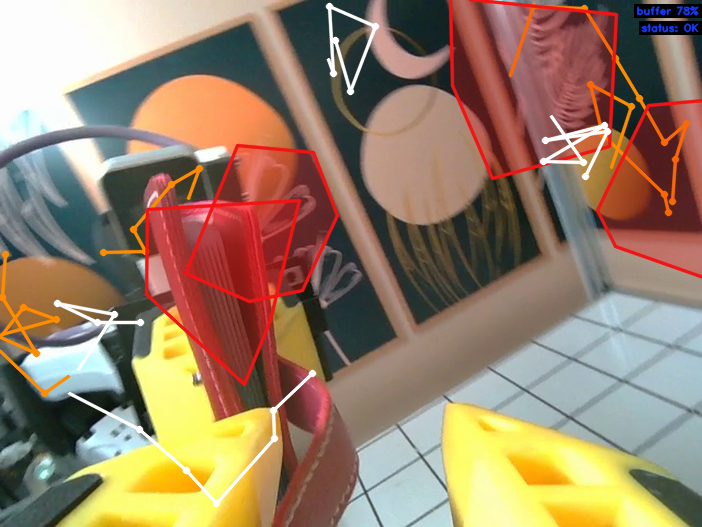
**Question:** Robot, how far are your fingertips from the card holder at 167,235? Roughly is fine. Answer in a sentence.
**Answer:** The card holder at 167,235 lies roughly 58 mm from the fingertips.

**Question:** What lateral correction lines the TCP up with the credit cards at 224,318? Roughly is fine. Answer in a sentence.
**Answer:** The left-right offset of the credit cards at 224,318 with respect to the end effector is 32 mm to the left.

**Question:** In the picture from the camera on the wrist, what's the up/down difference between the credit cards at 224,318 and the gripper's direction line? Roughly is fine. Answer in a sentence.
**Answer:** Seen from the wrist camera, the credit cards at 224,318 sits off the gripper axis vertically, at 16 mm up.

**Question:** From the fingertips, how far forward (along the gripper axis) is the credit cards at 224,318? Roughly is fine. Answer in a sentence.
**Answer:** Depth-wise, along the approach, the credit cards at 224,318 lies in front of the fingers by 18 mm.

